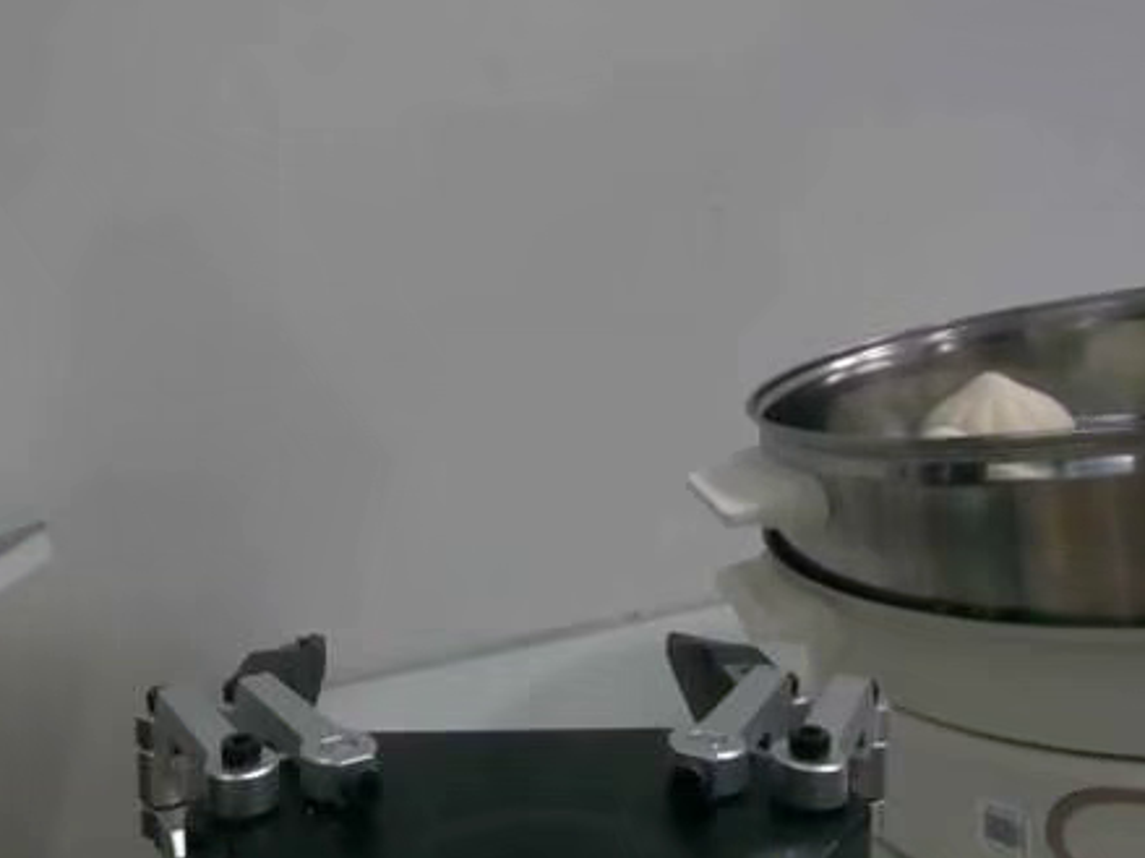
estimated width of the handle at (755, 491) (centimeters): 6.1
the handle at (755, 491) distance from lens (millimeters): 392
